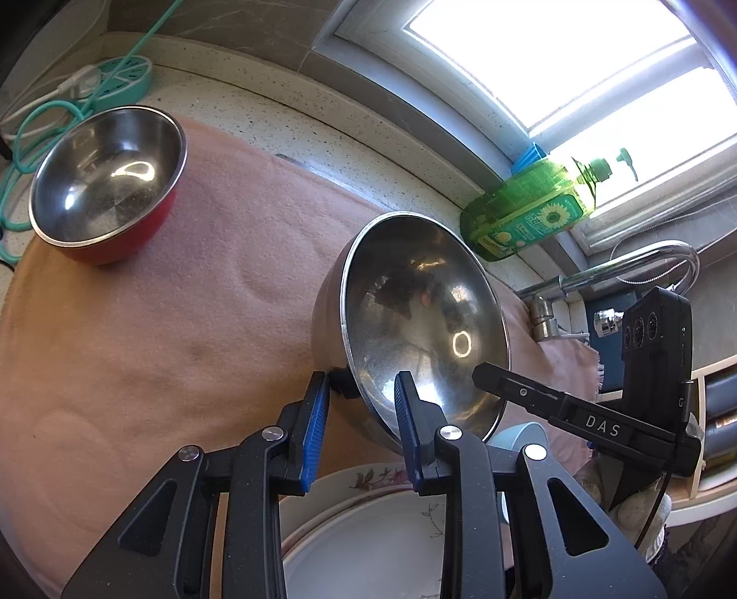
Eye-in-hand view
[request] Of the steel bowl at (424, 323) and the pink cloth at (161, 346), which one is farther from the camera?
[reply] I'd go with the steel bowl.
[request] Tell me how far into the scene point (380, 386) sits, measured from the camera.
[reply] Roughly 15.0 cm.
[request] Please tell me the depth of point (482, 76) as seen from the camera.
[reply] Maybe 31.7 cm.
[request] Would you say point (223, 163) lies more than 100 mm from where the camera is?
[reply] yes
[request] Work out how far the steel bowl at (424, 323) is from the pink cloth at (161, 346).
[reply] Straight line: 16.7 cm.
